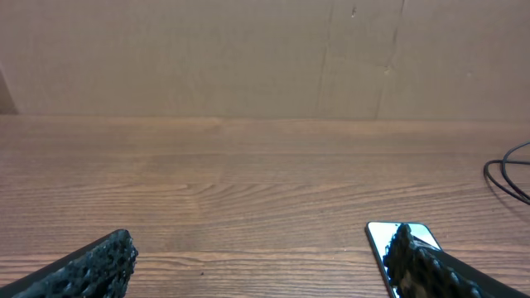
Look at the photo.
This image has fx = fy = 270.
Input: Am I, at my fingertips, closer than 14 centimeters to the phone?
(a) No (b) Yes
Output: a
